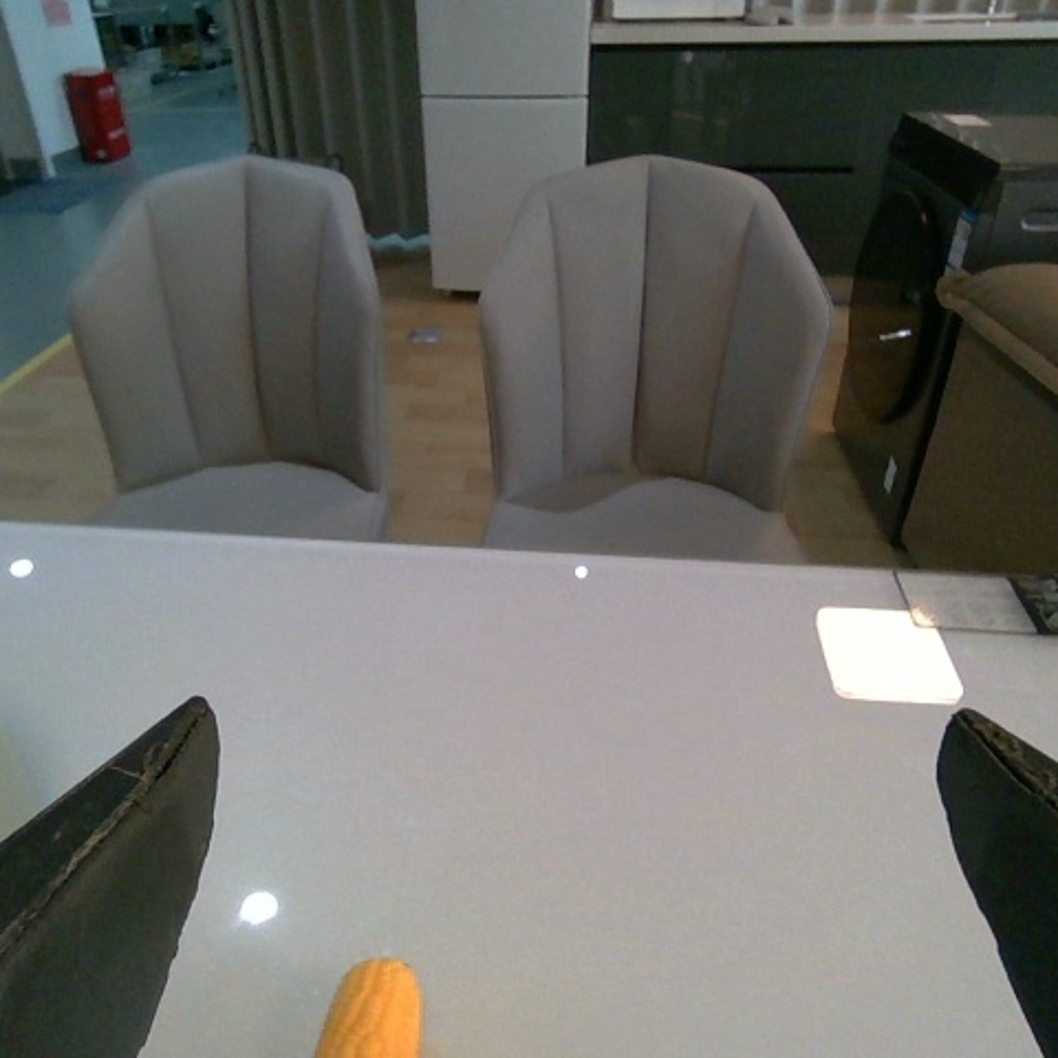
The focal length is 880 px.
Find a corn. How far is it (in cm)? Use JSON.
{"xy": [373, 1010], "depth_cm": 37.2}
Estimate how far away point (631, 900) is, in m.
0.484
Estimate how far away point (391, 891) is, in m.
0.488
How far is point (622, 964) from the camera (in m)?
0.450
